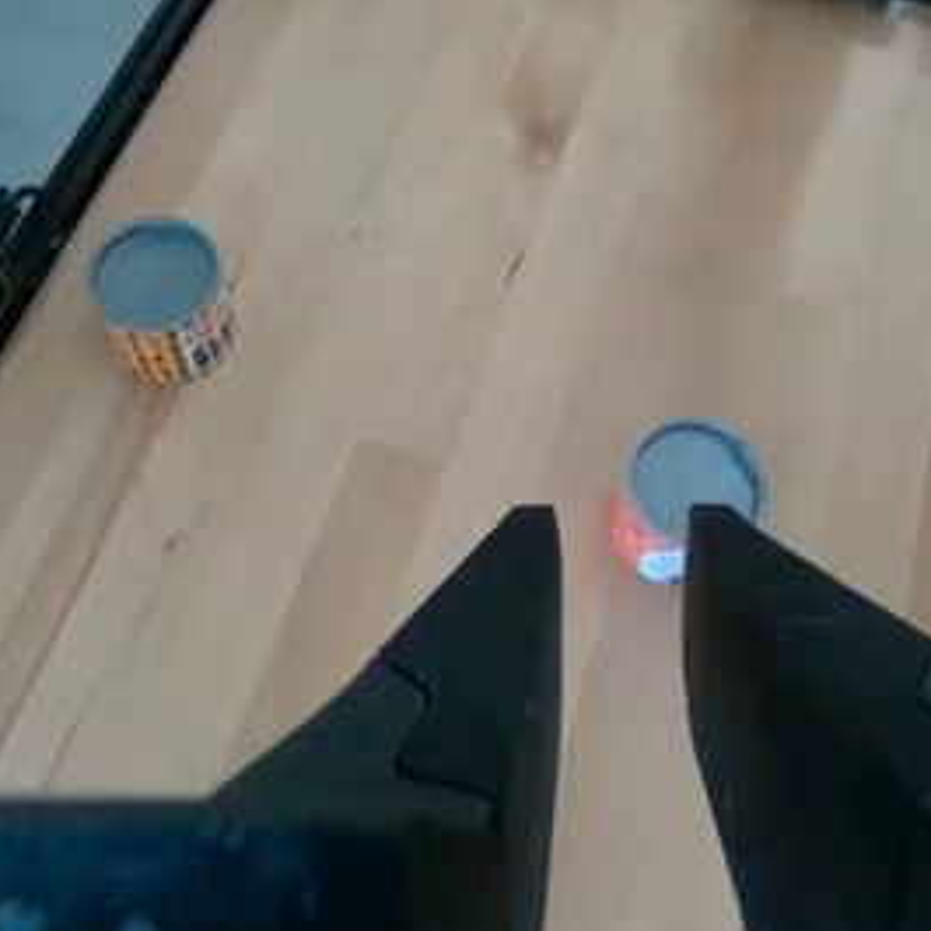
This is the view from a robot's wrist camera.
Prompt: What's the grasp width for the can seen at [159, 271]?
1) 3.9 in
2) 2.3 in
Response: 2)

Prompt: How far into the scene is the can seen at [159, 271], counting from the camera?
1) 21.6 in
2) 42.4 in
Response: 1)

